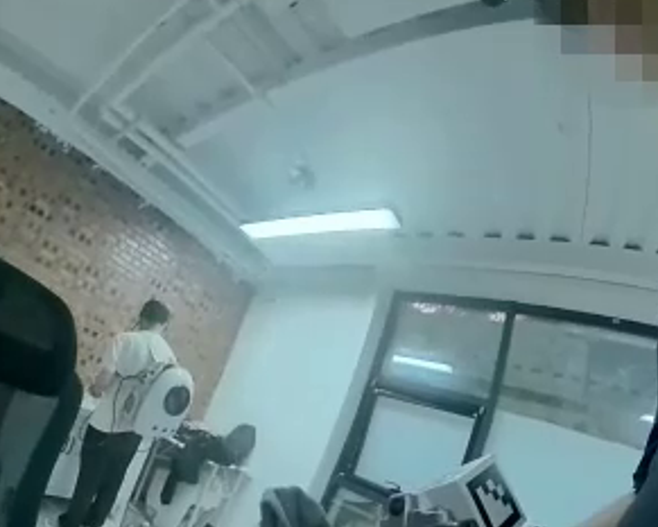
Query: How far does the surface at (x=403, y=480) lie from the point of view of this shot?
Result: 2.32 m
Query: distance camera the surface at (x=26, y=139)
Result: 1.81 m
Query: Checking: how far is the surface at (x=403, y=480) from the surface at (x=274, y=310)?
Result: 1.91 m
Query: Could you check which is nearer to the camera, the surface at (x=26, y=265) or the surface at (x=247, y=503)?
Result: the surface at (x=26, y=265)
